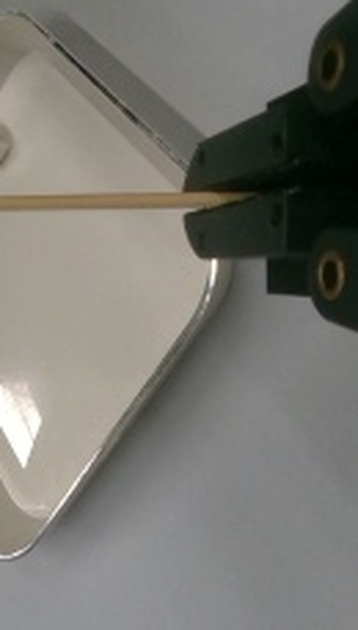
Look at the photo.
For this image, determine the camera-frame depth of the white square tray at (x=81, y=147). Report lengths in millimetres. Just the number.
206
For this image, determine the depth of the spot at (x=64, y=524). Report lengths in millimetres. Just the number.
213
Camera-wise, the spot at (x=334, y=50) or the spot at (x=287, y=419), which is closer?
spot at (x=334, y=50)
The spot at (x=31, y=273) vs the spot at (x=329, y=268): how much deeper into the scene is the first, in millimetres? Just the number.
151
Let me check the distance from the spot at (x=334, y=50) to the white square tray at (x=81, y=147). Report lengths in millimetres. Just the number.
152
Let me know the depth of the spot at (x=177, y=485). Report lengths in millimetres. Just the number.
181
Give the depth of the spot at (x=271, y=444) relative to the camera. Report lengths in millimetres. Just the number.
161
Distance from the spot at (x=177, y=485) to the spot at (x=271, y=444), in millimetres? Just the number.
36
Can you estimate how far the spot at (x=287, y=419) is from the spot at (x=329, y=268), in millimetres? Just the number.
93
